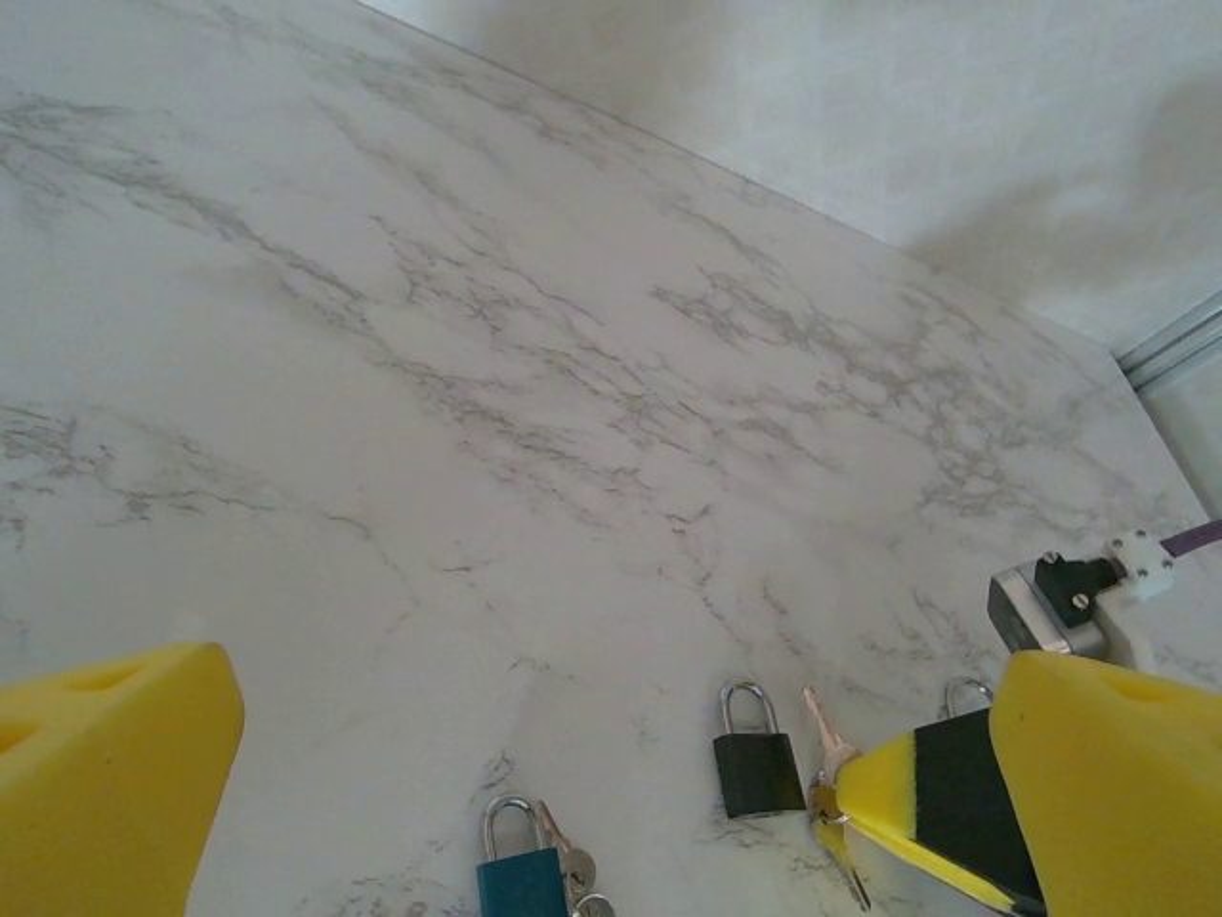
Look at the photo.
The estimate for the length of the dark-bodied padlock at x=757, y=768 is 54 millimetres.
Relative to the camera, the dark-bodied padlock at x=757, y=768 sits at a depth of 271 millimetres.
